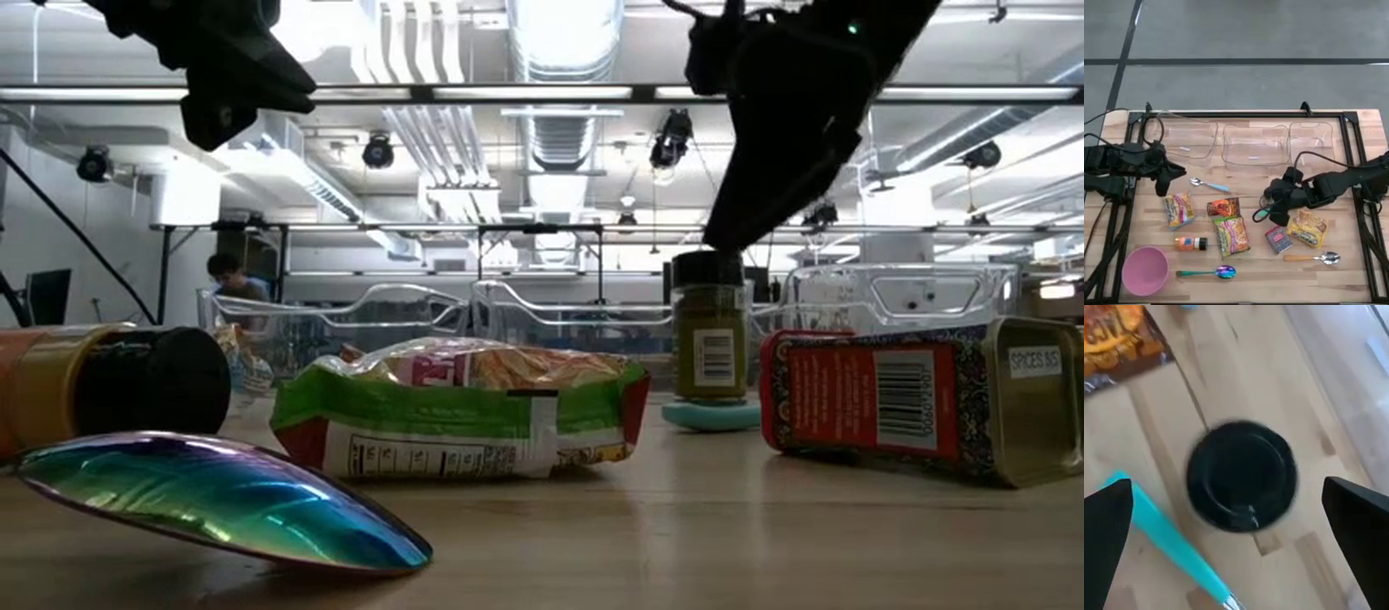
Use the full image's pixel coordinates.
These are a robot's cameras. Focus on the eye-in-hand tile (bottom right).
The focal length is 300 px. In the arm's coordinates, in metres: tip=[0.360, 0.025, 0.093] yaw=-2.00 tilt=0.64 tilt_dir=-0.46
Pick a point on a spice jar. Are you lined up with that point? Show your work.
Spice jar: pixel (1242, 475)
Going straight down, the gripper lands at: (1234, 496)
Error right in the picture ≈ 0.003 m
Error up in the picture ≈ 0.008 m
Picture right, in the arm's axes = (cos(yaw), sin(yaw)) = (cos(-2.00), sin(-2.00)) = (-0.416, -0.909)
Picture up, in the arm's axes = (-sin(yaw), cos(yaw)) = (0.909, -0.416)
Move = error right × picture right + error up × picture up = 0.003 × (-0.416, -0.909) + 0.008 × (0.909, -0.416) = (0.006, -0.006) m
Goal = tip + move = (0.360, 0.025) + (0.006, -0.006) = (0.366, 0.019) m
Length of the move = √(0.006² + (-0.006)²) = 0.008 m
Lined up (within 0.02 m)? 0.008 < 0.02, so yes
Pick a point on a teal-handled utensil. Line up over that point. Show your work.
Teal-handled utensil: pixel (1163, 539)
Going straight down, the gripper lands at: (1234, 496)
Error right in the picture ≈ -0.037 m
Error up in the picture ≈ -0.018 m
Picture right, in the arm's axes = (cos(yaw), sin(yaw)) = (cos(-2.00), sin(-2.00)) = (-0.416, -0.909)
Picture up, in the arm's axes = (-sin(yaw), cos(yaw)) = (0.909, -0.416)
Move = error right × picture right + error up × picture up = -0.037 × (-0.416, -0.909) + (-0.018) × (0.909, -0.416) = (-0.001, 0.041) m
Goal = tip + move = (0.360, 0.025) + (-0.001, 0.041) = (0.359, 0.066) m
Length of the move = √((-0.001)² + 0.041²) = 0.041 m
Already lined up (within 0.02 m)? 0.041 ≥ 0.02, so no
